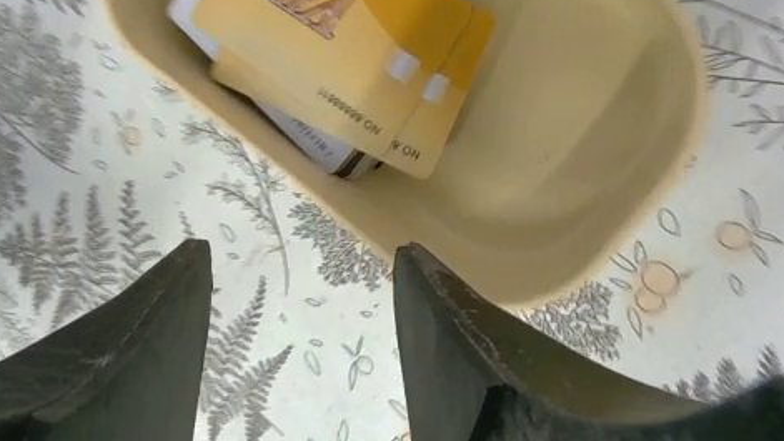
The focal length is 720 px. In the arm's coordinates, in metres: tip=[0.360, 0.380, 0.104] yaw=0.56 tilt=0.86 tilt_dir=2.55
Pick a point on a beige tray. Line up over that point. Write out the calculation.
Beige tray: at (575, 137)
Going straight down, the gripper lands at: (435, 193)
Offset right in the image ≈ 0.044 m
Offset up in the image ≈ 0.020 m
Image right, in the arm's axes = (cos(yaw), sin(yaw)) = (cos(0.56), sin(0.56)) = (0.847, 0.531)
Image up, in the arm's axes = (-sin(yaw), cos(yaw)) = (-0.531, 0.847)
Move = offset right × image right + offset up × image up = 0.044 × (0.847, 0.531) + 0.020 × (-0.531, 0.847) = (0.027, 0.040) m
Target = tip + move = (0.360, 0.380) + (0.027, 0.040) = (0.387, 0.420) m
Distance to move = √(0.027² + 0.040²) = 0.048 m
Lined up before moving (within 0.02 m)? 0.048 ≥ 0.02, so no
